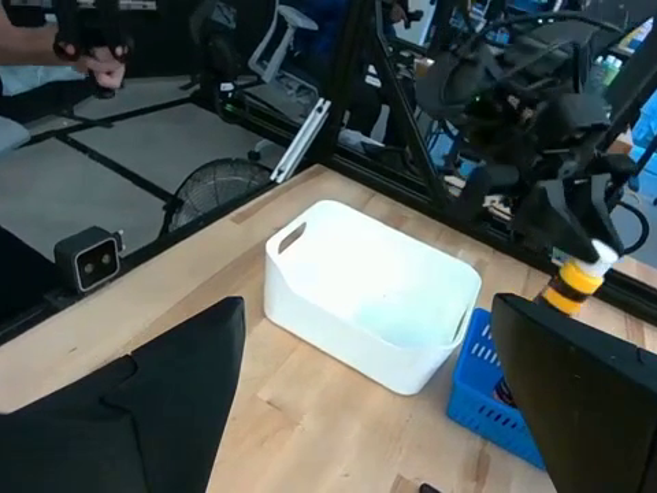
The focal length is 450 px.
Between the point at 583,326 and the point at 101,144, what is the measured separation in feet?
8.363

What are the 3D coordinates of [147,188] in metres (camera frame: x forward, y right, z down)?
(2.063, -0.834, -0.268)

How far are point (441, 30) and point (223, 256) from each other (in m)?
1.581

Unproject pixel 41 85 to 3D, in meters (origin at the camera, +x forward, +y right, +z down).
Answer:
(2.192, -1.408, -0.790)

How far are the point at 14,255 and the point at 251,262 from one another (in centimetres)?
25.9

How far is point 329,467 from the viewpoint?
345 mm

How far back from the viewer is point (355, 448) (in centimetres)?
36.2

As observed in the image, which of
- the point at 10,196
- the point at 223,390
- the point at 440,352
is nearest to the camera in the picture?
the point at 223,390

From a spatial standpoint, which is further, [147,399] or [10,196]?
[10,196]

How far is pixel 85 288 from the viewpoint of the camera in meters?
0.410

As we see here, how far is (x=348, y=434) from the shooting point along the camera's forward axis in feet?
1.217

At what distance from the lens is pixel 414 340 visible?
470 mm

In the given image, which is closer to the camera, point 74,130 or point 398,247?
point 398,247

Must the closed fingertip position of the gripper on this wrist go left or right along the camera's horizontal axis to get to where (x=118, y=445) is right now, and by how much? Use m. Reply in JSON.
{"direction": "left", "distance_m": 0.039}

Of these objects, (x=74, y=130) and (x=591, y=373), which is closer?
(x=591, y=373)

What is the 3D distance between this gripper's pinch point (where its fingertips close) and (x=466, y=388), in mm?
296

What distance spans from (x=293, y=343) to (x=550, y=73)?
35.6 centimetres

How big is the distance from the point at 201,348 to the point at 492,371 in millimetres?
443

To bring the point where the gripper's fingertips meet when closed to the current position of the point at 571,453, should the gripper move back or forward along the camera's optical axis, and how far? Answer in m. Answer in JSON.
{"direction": "back", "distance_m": 0.029}

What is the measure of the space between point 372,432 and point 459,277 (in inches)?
7.22

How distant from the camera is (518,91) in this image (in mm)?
409

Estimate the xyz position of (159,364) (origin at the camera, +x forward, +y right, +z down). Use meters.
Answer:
(0.071, -0.027, 0.019)

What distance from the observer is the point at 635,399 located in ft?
0.216

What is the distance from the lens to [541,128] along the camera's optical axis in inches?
15.30

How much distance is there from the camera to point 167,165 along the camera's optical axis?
7.447ft

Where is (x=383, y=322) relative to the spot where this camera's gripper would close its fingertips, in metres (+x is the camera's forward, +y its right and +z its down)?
(0.372, 0.048, 0.064)

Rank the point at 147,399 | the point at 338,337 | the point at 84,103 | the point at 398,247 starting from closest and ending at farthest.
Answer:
the point at 147,399
the point at 338,337
the point at 398,247
the point at 84,103
